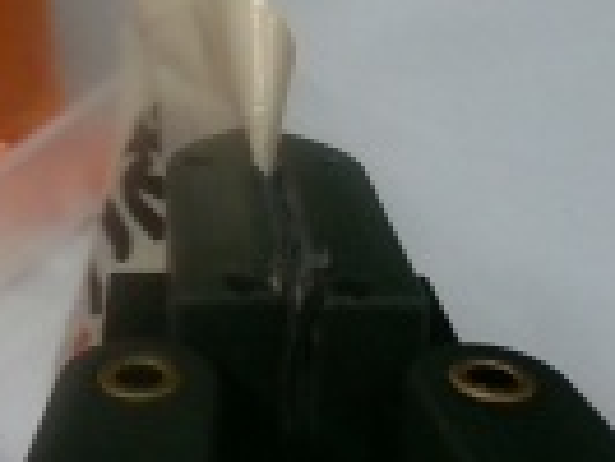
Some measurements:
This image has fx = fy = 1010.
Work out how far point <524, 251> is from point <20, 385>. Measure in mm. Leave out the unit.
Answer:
133
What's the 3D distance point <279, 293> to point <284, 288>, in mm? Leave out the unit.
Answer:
1
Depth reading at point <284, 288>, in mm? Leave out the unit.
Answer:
82
